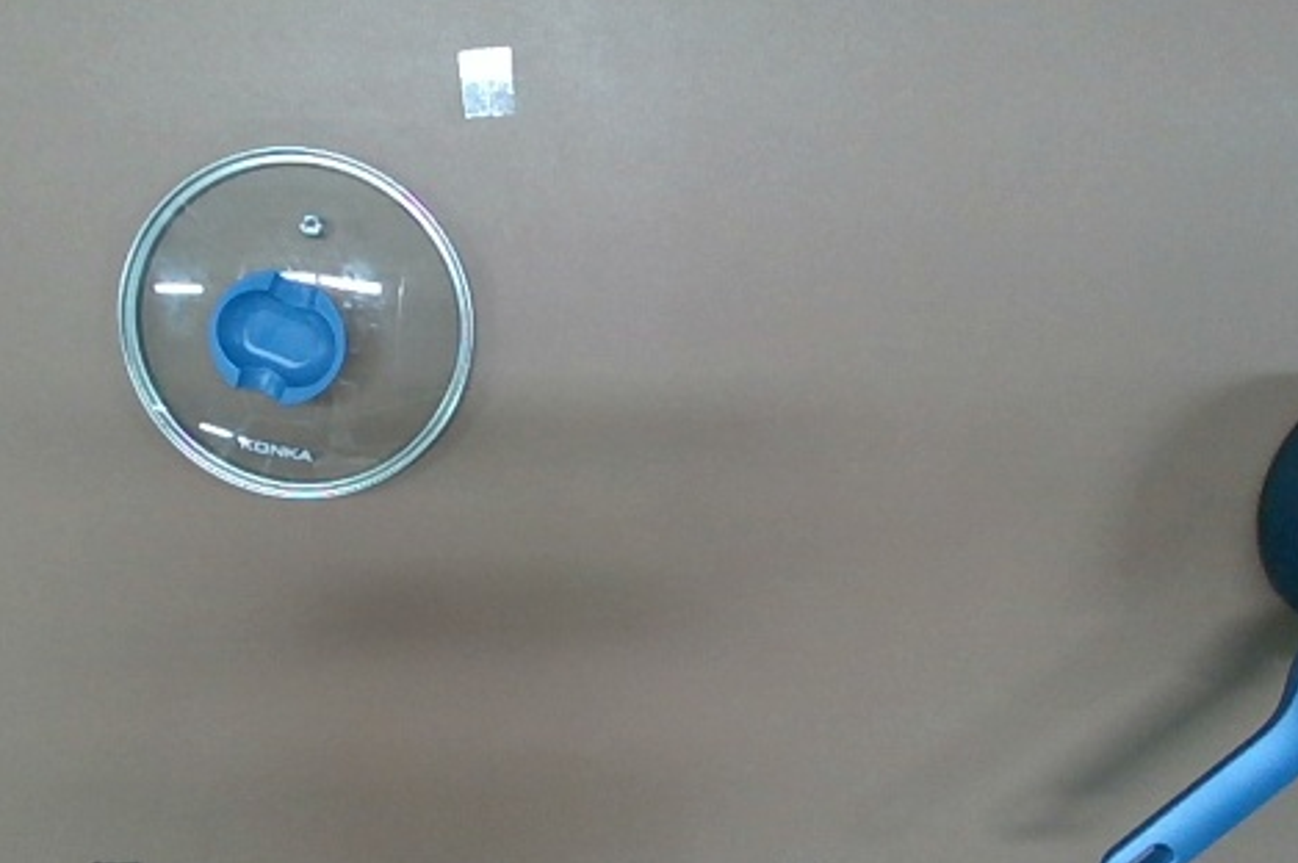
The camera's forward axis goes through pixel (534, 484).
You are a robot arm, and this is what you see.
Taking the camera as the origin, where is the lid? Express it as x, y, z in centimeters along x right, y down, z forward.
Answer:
-10.7, -8.5, 48.0
